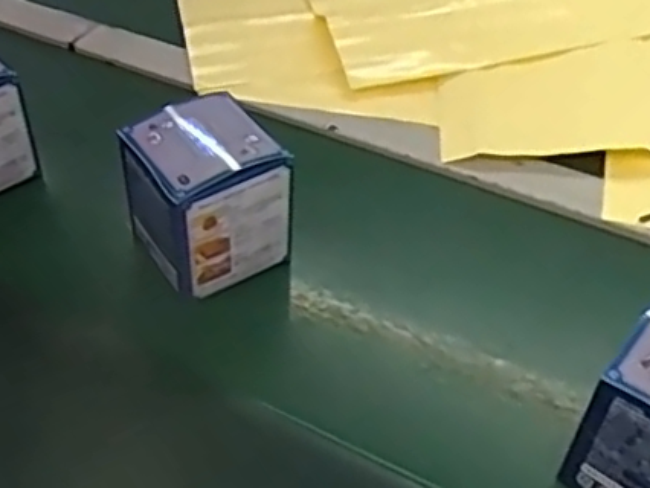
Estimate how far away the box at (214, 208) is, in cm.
57.0
